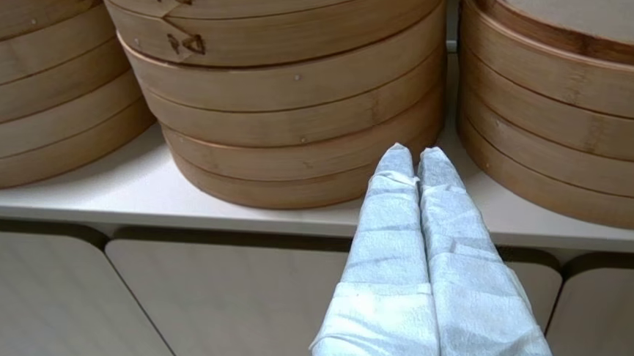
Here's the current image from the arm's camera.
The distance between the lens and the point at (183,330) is 58.3 cm.
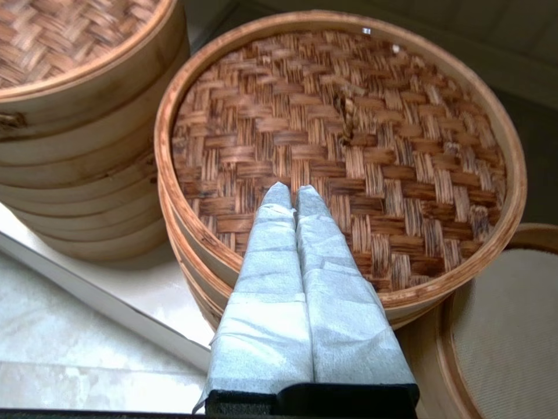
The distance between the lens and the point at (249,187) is 25.9 cm.
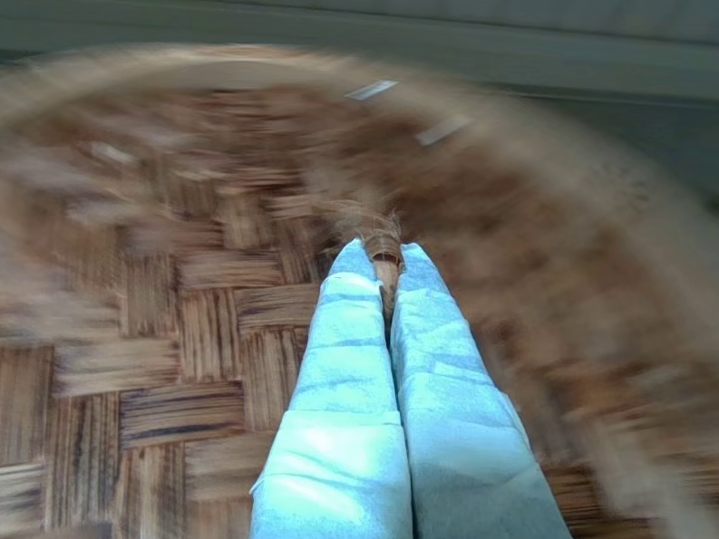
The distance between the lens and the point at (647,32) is 70.3 cm.
